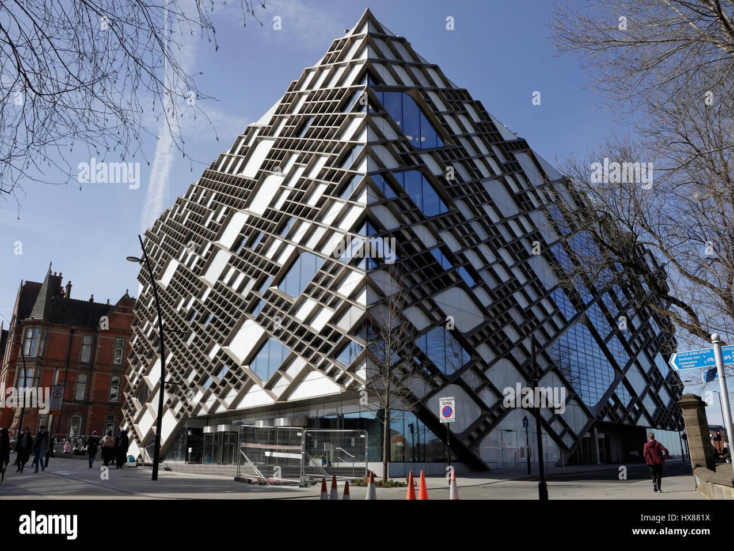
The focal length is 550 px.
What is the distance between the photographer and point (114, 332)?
231ft

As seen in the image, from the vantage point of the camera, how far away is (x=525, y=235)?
44529 mm

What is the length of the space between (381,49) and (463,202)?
440 inches

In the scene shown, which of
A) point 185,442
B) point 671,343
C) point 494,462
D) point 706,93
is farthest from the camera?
point 185,442

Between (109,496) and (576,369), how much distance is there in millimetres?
40805

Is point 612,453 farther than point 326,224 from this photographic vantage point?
Yes

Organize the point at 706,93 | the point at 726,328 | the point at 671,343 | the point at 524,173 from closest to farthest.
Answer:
1. the point at 706,93
2. the point at 726,328
3. the point at 671,343
4. the point at 524,173

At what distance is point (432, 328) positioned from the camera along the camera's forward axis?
101ft

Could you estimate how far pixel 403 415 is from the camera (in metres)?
28.2

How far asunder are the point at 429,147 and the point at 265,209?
11.6 m

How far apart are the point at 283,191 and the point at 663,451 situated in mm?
26347

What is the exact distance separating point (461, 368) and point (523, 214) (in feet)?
61.0

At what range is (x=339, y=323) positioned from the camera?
1137 inches

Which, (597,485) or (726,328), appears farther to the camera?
(597,485)

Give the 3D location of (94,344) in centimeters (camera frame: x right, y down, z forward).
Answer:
(-3423, 862, 6865)

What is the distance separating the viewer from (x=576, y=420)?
44.0 metres

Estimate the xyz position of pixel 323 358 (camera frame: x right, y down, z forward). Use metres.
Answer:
(-2.30, 4.36, 28.80)

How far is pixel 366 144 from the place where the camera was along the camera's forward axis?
99.7 ft

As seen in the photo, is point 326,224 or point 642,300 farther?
point 326,224

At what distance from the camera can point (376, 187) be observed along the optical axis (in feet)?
99.0

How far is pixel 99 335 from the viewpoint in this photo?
69.2m

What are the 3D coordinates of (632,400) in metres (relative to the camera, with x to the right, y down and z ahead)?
(27.14, 12.77, 56.10)

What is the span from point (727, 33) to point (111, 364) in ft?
237
